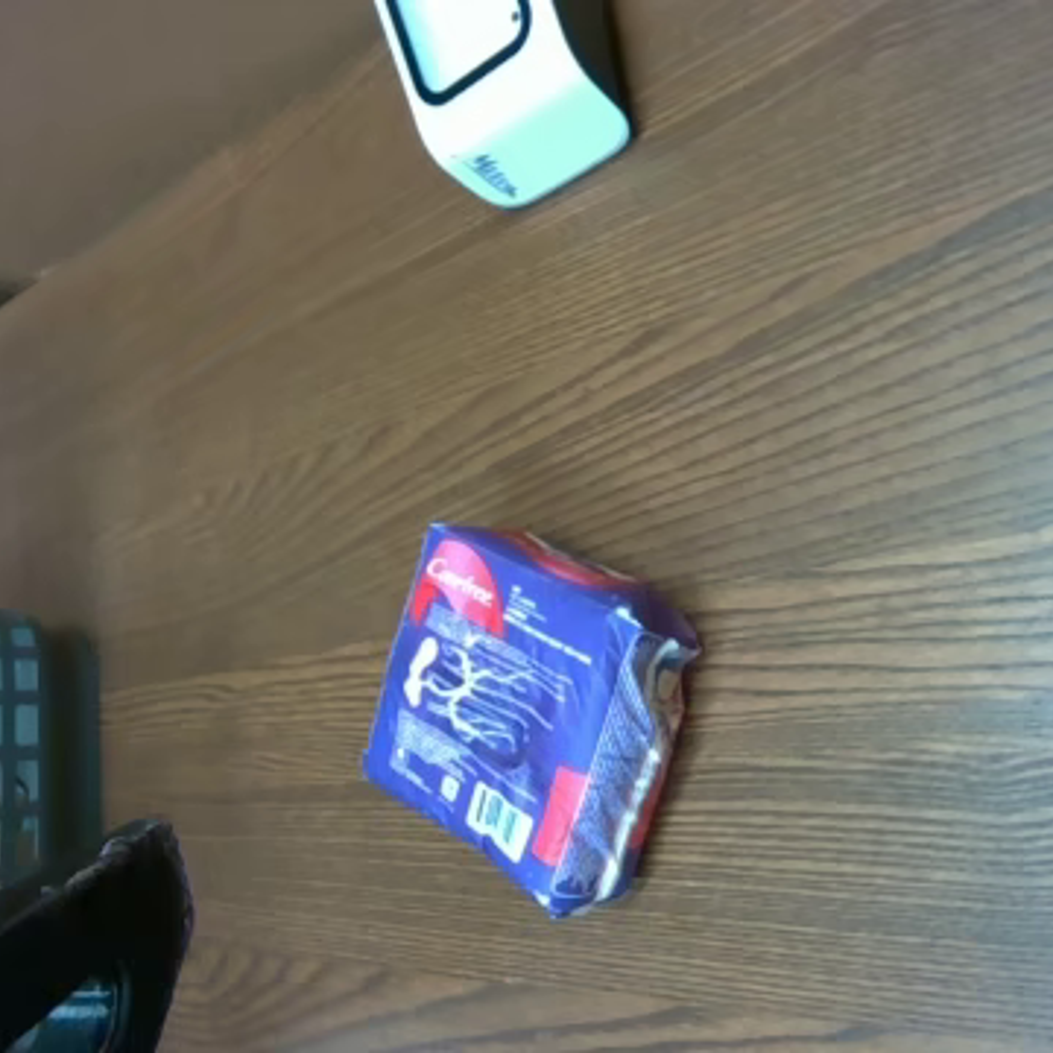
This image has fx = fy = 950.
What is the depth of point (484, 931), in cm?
44.0
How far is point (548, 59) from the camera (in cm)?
40.5
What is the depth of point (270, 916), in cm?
53.2
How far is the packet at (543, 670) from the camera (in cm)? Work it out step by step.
True span ~ 12.0 cm
Endpoints: (489, 854), (576, 560)
Span in pixels = sqrt((576 - 489)**2 + (854 - 560)**2) = 307 px
Distance from the camera = focal length * true span / span in pixels = 950 * 12.0 / 307 = 37.1 cm
